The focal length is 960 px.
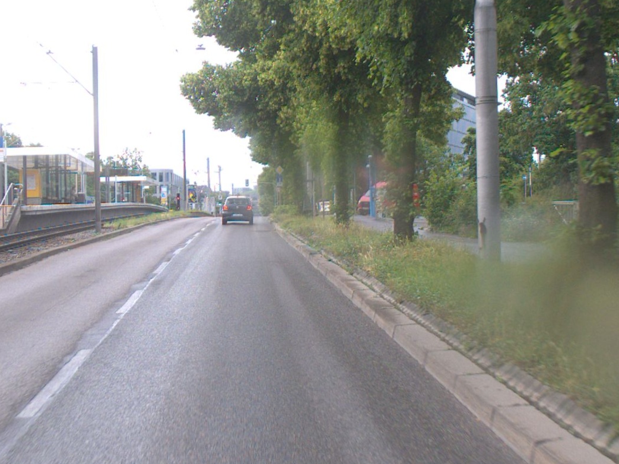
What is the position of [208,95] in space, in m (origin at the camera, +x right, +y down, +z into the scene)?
(-5.35, -6.89, 50.19)

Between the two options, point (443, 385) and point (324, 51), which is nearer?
point (443, 385)

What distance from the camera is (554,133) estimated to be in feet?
207

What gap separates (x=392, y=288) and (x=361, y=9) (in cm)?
818

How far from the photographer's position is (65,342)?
1027cm

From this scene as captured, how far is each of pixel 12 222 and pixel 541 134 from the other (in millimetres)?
37511

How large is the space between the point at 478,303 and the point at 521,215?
1723 cm

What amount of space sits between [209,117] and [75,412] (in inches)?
1749

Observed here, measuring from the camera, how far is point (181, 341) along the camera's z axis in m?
10.4

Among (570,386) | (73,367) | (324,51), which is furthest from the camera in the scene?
(324,51)

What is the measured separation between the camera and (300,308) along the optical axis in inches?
518

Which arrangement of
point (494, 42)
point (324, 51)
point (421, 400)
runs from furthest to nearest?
point (324, 51), point (494, 42), point (421, 400)

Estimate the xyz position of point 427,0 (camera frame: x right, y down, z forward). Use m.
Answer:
(2.24, -4.22, 18.31)

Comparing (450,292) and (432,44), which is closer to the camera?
(450,292)

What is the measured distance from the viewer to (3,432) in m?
6.38

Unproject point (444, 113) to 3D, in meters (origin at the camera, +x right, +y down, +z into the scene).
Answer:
(3.91, -3.31, 28.10)

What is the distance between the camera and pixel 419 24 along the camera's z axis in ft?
61.7

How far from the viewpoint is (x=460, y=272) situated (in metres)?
14.4

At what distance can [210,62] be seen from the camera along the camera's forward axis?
50.3 metres

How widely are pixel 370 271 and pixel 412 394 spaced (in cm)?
788

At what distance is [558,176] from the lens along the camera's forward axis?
231 feet

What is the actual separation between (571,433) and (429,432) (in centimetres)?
108
